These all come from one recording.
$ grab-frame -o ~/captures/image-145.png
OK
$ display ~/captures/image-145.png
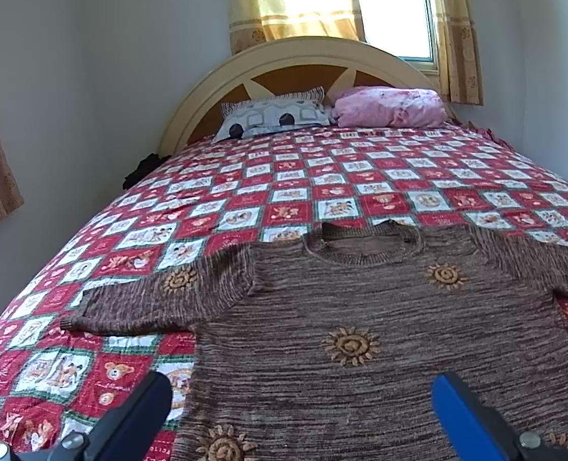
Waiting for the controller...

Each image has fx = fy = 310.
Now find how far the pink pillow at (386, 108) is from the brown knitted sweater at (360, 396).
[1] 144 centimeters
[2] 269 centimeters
1
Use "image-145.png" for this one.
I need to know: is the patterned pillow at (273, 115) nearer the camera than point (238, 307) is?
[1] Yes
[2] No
2
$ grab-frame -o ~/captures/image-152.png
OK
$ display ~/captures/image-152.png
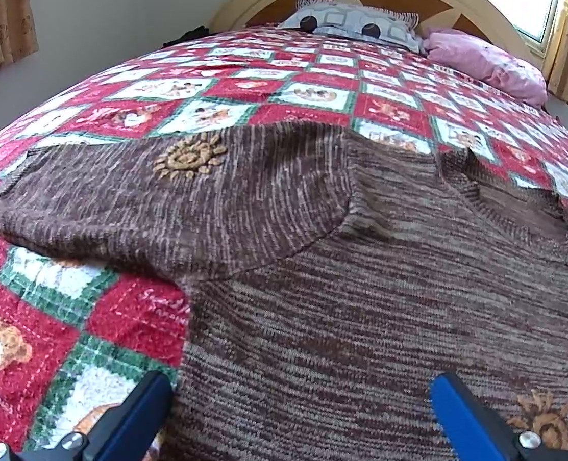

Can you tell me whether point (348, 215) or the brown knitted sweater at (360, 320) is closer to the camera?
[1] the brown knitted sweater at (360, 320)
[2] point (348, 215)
1
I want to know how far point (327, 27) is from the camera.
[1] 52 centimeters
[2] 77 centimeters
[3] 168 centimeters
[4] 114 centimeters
4
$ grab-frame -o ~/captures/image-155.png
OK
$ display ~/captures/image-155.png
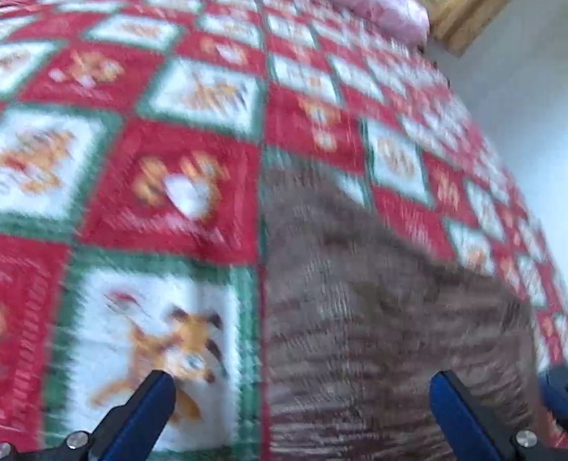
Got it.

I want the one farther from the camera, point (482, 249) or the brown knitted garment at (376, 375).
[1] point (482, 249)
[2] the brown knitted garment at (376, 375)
1
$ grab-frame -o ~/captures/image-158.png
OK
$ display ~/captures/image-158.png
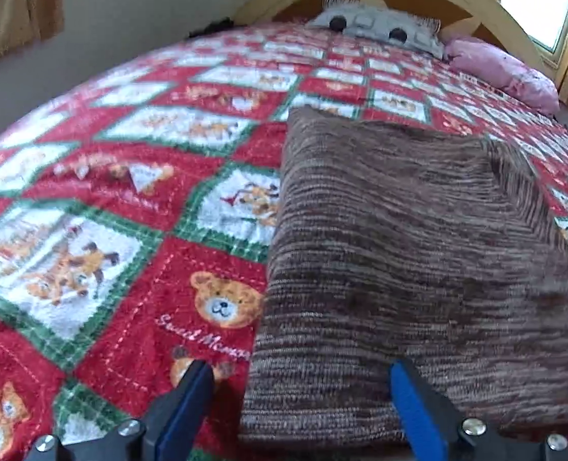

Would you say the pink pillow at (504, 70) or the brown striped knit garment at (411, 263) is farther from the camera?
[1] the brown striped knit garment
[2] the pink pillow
2
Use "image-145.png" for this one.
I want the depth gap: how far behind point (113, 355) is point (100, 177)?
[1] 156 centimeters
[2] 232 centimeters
1
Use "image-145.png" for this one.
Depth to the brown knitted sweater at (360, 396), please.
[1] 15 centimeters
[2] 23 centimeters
2
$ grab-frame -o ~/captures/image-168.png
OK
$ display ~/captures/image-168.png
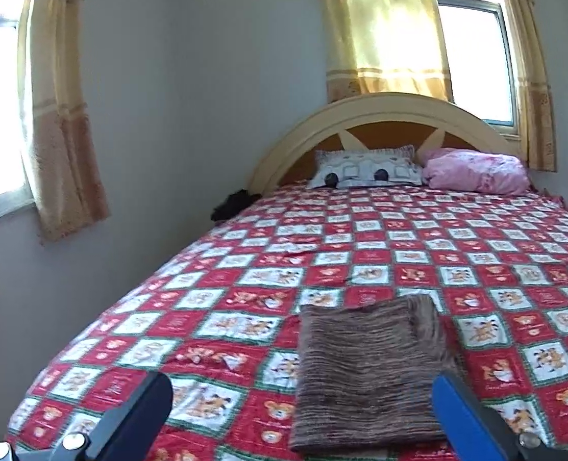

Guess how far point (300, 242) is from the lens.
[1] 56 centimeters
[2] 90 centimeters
2
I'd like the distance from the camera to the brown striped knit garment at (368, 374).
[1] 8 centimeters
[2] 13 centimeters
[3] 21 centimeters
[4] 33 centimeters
4
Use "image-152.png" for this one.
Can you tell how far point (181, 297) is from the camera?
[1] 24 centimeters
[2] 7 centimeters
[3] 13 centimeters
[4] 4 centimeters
3
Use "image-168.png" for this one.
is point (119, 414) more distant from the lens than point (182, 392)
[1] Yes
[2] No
2
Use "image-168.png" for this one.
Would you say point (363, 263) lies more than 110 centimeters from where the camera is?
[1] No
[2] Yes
1
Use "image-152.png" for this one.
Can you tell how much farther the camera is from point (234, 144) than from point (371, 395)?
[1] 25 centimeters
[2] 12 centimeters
2
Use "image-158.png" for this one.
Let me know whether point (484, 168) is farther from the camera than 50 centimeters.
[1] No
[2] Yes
1
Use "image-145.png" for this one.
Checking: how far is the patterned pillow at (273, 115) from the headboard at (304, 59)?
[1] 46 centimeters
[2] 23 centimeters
1
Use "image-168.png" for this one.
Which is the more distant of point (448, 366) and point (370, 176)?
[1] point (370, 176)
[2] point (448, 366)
1
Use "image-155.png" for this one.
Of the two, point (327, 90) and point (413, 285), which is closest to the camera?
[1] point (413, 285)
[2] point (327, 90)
1
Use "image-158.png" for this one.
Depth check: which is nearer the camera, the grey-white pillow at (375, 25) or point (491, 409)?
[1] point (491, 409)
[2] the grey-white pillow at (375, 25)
1
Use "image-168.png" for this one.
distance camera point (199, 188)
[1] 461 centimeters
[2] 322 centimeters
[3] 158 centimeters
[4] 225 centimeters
4
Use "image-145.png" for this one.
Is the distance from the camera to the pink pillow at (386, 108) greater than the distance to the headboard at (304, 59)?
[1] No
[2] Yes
1
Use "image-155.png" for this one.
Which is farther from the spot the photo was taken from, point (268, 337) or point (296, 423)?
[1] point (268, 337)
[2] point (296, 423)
1
